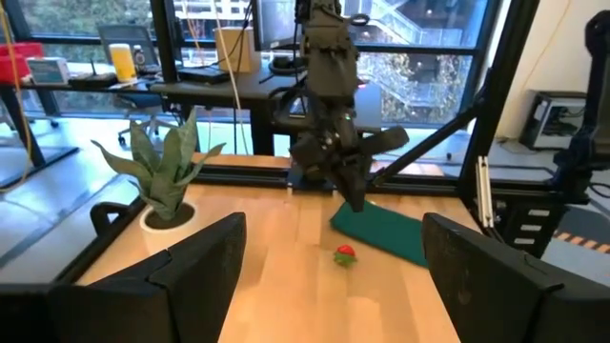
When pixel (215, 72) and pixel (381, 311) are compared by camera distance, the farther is pixel (215, 72).
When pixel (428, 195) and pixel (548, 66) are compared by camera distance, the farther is pixel (548, 66).
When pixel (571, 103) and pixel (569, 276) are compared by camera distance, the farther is pixel (571, 103).
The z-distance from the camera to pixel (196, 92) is 99.8 centimeters.
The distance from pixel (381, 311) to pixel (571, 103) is 354.1 centimeters.
